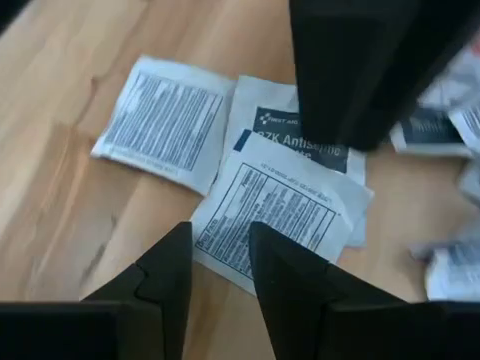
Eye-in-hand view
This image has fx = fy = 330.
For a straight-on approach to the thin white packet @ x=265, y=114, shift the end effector 1.6 centimeters to the right and 3.9 centimeters up.
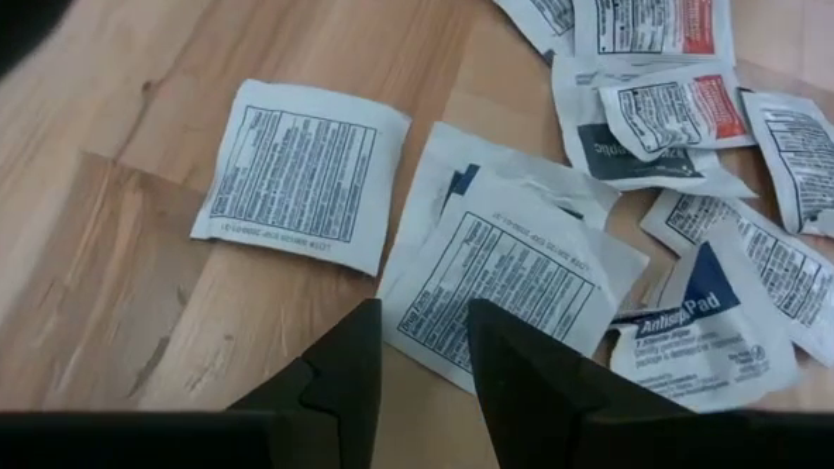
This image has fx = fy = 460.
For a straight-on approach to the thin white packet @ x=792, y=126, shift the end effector 12.2 centimeters to the right and 4.1 centimeters up.
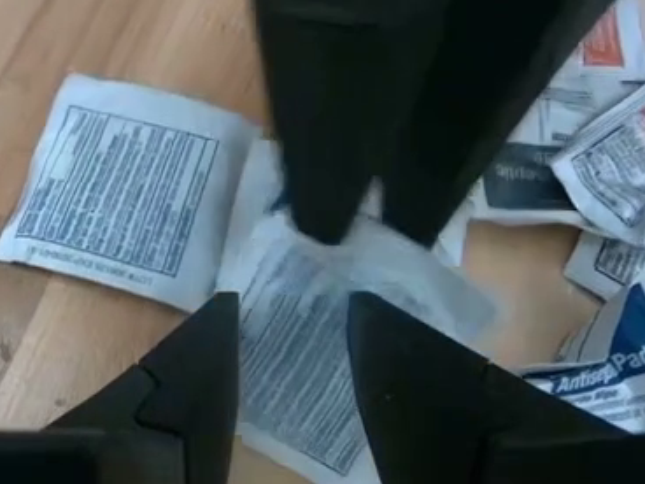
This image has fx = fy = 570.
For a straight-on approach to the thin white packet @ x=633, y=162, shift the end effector 8.9 centimeters to the right and 2.1 centimeters up.
